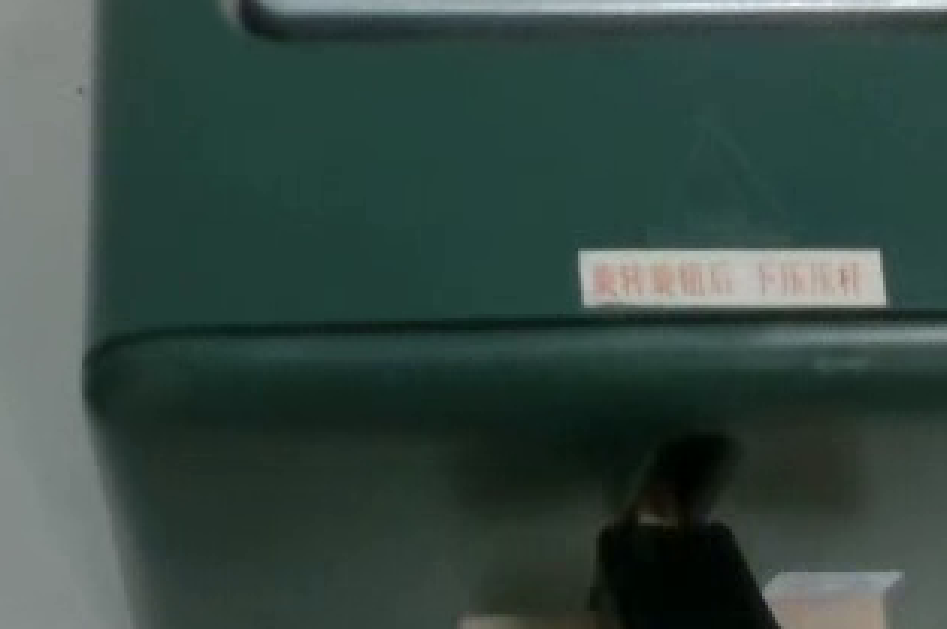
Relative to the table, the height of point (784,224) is 6 inches.
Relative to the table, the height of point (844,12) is 6 inches.
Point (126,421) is 6 inches above the table.
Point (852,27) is 6 inches above the table.
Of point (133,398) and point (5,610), point (5,610) is lower.
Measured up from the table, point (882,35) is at 6 inches.
